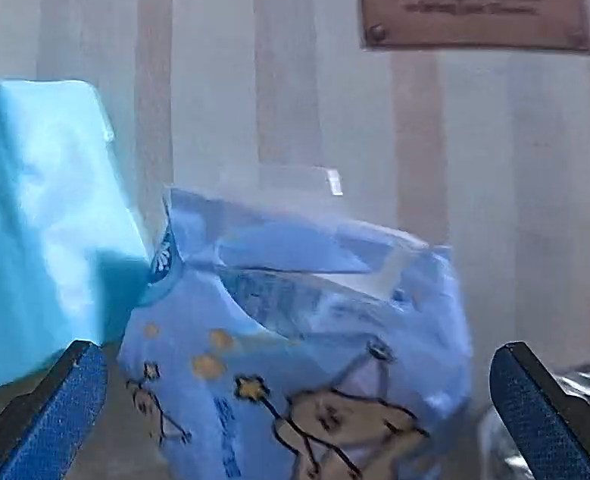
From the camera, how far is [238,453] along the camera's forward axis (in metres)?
0.128

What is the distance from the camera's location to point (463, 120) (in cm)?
14.9

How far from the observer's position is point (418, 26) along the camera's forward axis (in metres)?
0.147

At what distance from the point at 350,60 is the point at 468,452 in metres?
0.154

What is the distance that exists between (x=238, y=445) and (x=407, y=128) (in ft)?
0.378

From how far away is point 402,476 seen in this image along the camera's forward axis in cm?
12.3

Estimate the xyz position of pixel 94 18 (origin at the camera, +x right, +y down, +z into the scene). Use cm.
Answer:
(-8.3, -8.9, 16.2)

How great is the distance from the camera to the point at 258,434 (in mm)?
126

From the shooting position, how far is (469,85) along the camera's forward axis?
5.77 inches

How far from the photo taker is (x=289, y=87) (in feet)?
0.511

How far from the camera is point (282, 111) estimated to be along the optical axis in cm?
15.7

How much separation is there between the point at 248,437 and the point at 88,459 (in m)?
0.113

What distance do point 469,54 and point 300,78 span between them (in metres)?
0.061

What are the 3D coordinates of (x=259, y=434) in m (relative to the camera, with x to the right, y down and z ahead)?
(-0.010, 0.056, 0.126)

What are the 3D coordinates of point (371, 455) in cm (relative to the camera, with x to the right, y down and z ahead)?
(2.2, 6.2, 12.2)

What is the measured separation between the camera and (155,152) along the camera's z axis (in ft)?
0.540

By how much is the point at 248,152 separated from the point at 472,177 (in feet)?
0.258

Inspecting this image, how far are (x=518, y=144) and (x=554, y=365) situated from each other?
84mm
